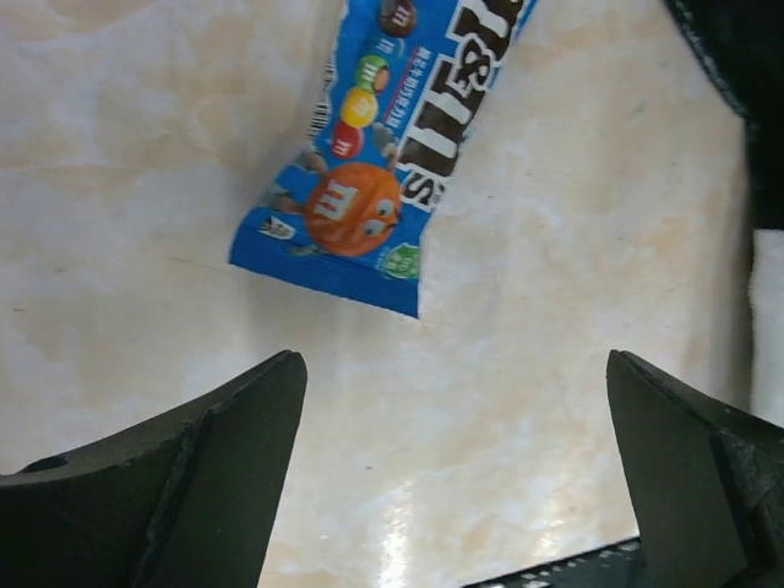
[request] What is the distance between the camera and the blue bag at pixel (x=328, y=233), in millimetres? Just the number.
[reply] 162
[request] State the lateral offset of the blue bag with respect to the gripper tips. Answer in millimetres. Just the number. Use signs: + is right.
[reply] -39
